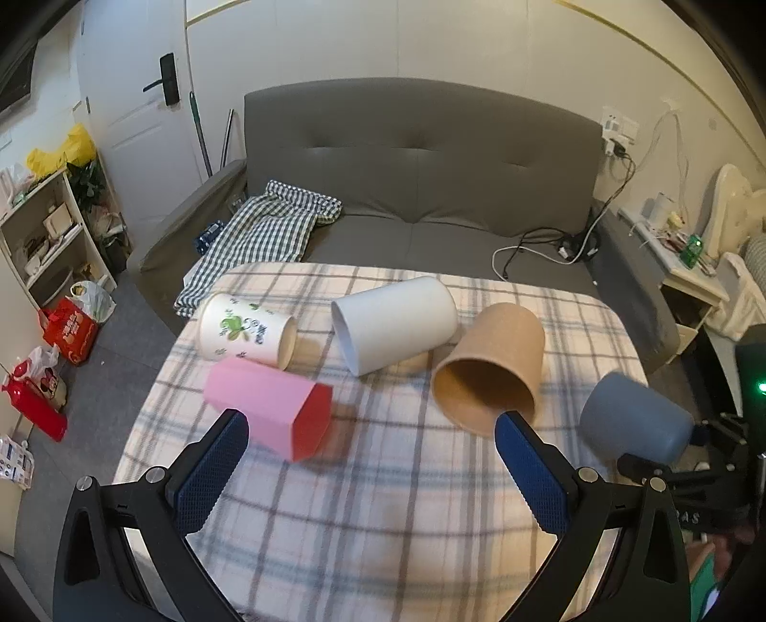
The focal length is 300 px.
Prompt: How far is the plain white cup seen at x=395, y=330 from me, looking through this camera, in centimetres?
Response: ~23.7 cm

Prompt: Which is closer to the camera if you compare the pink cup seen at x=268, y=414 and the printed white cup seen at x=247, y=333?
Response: the pink cup

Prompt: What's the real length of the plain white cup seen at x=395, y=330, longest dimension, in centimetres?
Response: ~11.6 cm

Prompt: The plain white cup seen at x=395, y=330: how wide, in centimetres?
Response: ~6.7 cm

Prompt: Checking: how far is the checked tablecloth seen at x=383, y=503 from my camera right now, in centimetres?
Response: ~19.4 cm

